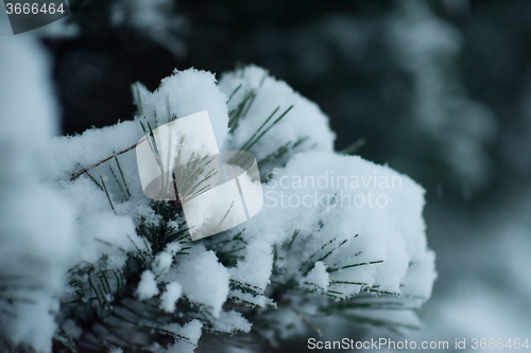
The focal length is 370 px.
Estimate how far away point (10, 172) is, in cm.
16.6
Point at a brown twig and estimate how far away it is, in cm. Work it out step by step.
Position in the image: (101, 162)
Edges: (70, 178), (142, 141)
Span in pixels = √((142 − 70)² + (178 − 141)²) = 81 px
Actual span ≈ 4.3 cm
Depth = focal length × actual span ÷ span in pixels = 370 × 4.3 ÷ 81 = 19.6 cm
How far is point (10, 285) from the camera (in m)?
0.162
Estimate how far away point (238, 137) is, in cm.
24.5
